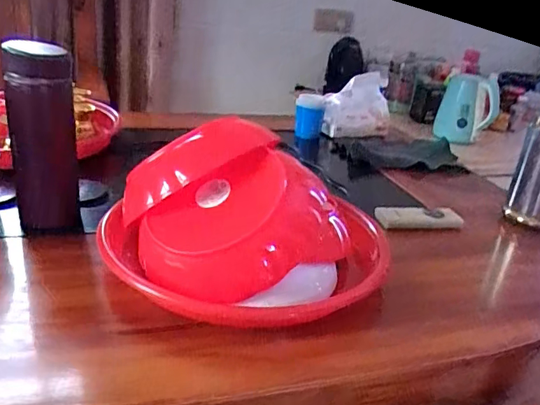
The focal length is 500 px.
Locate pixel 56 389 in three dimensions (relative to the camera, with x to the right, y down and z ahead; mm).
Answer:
(-149, 130, 348)

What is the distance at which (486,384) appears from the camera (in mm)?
442

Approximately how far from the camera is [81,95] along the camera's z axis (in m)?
0.774

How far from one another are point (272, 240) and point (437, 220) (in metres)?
0.280

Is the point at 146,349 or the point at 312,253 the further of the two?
the point at 312,253

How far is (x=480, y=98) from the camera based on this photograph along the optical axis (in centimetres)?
138.9

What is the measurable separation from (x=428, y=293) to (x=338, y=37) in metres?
1.351

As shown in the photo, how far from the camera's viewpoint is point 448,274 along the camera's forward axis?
534 mm

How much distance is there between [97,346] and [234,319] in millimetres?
108

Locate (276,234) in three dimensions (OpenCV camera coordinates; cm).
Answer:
(0.5, 2.8, 43.5)

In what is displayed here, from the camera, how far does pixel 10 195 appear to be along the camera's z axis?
62.6 centimetres

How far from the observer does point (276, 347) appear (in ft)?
1.335

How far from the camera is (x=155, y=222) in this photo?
452 millimetres

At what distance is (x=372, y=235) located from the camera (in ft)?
1.635

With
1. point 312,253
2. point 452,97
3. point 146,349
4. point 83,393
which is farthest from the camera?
point 452,97

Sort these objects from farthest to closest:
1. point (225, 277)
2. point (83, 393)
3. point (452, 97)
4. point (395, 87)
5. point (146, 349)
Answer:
point (395, 87) → point (452, 97) → point (225, 277) → point (146, 349) → point (83, 393)

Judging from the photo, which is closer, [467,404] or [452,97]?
[467,404]

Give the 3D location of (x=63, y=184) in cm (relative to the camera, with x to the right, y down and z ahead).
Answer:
(-27.0, -2.4, 65.6)

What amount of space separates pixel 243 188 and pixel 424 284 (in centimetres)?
21.5

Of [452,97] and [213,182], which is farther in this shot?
[452,97]

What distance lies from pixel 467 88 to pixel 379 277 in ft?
3.637

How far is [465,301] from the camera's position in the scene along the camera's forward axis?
48.9cm

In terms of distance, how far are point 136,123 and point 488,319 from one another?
2.111 ft
